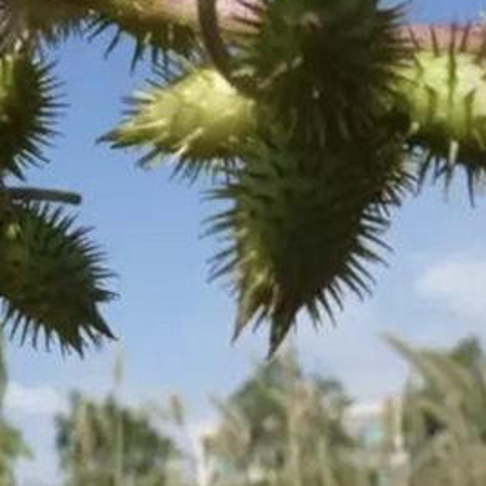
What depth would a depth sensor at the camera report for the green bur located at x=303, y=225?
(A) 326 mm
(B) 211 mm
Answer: A
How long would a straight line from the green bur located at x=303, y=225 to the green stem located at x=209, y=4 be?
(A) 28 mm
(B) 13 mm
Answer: A
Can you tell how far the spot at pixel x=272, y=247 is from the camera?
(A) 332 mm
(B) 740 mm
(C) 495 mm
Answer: A
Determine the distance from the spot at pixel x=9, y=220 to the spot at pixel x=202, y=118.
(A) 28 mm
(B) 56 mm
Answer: B
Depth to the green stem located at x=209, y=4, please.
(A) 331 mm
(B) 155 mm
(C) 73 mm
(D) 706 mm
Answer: A
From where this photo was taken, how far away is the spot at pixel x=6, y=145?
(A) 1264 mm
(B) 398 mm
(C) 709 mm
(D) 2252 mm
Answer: B
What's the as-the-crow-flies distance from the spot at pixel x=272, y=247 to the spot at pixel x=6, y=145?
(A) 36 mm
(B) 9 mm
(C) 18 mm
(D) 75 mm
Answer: D
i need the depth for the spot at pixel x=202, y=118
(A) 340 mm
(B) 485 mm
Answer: A
